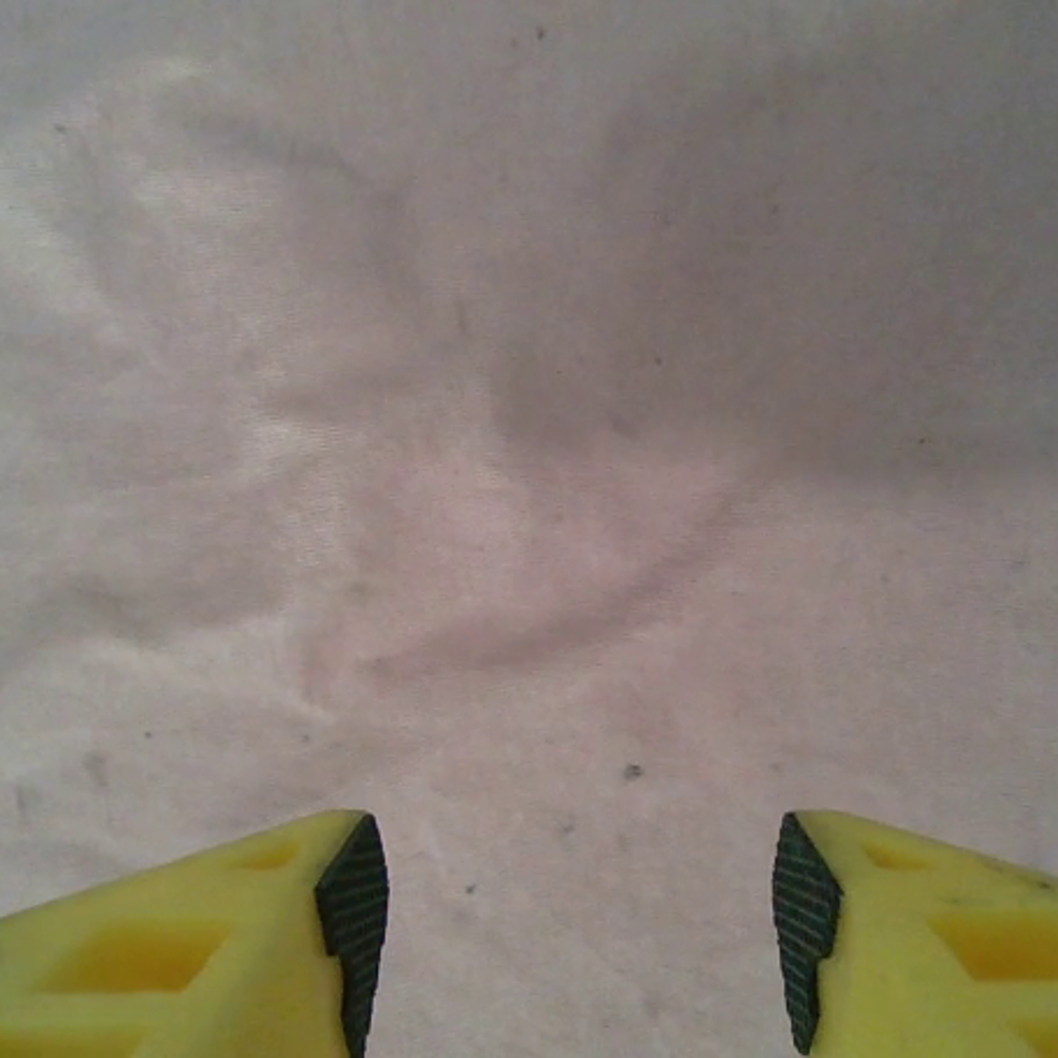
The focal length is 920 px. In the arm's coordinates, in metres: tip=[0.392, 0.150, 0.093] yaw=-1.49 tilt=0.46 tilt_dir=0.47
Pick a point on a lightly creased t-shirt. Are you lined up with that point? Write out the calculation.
Lightly creased t-shirt: at (530, 409)
Going straight down, the gripper lands at: (657, 684)
Gap right in the image ≈ -0.024 m
Gap up in the image ≈ 0.053 m
Image right, in the arm's axes = (cos(yaw), sin(yaw)) = (cos(-1.49), sin(-1.49)) = (0.081, -0.997)
Image up, in the arm's axes = (-sin(yaw), cos(yaw)) = (0.997, 0.081)
Move = gap right · image right + gap up · image up = -0.024 · (0.081, -0.997) + 0.053 · (0.997, 0.081) = (0.051, 0.028) m
Target = tip + move = (0.392, 0.150) + (0.051, 0.028) = (0.443, 0.178) m
Length of the move = √(0.051² + 0.028²) = 0.058 m
Lined up (within 0.02 m)? 0.058 ≥ 0.02, so no
